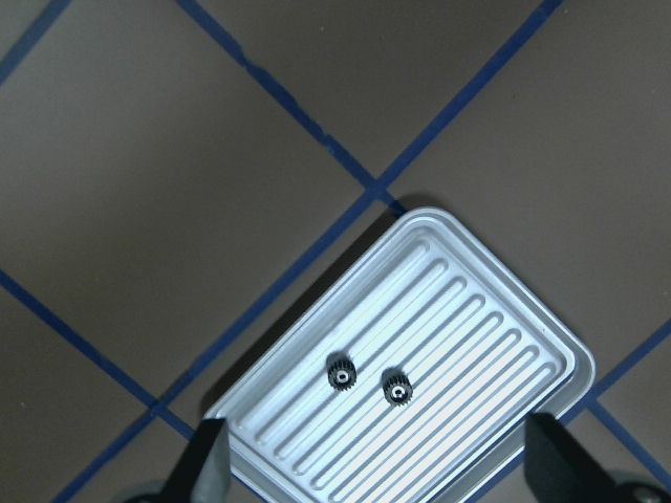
Q: What camera-frame translation would place the ribbed metal tray near (427,306) exactly where the small black toothed gear near (341,371) is (left/right, up/down, forward/back)? (in mm) Use signs: + is right and down and forward.
A: (-64, 48, -2)
Q: Does the small black toothed gear span less than 43 mm in width?
A: yes
